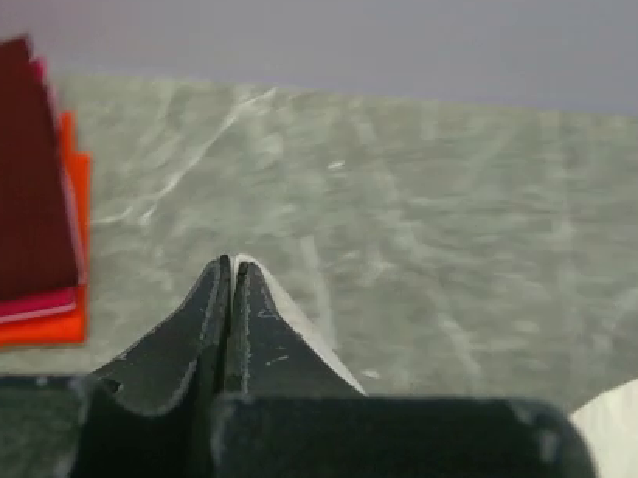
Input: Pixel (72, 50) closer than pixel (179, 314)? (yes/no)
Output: No
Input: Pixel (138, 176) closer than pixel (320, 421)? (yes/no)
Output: No
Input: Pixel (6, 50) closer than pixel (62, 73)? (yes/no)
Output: Yes
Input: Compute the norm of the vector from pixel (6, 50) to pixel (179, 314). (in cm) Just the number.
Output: 42.2
